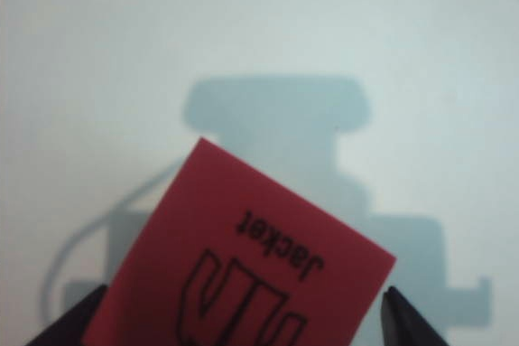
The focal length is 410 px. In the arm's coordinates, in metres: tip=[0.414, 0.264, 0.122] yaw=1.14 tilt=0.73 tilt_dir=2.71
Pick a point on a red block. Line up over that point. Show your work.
Red block: at (239, 271)
Where the gripper would land: (249, 301)
Gap right in the picture ≈ -0.001 m
Gap up in the picture ≈ 0.009 m
Picture right, in the arm's axes = (cos(yaw), sin(yaw)) = (cos(1.14), sin(1.14)) = (0.418, 0.909)
Picture up, in the arm's axes = (-sin(yaw), cos(yaw)) = (-0.909, 0.418)
Move = gap right * picture right + gap up * picture up = -0.001 * (0.418, 0.909) + 0.009 * (-0.909, 0.418) = (-0.009, 0.003) m
Goal = tip + move = (0.414, 0.264) + (-0.009, 0.003) = (0.405, 0.267) m
Distance to move = sqrt((-0.009)^2 + 0.003^2) = 0.009 m
Lined up already (within 0.02 m)? 0.009 < 0.02, so yes
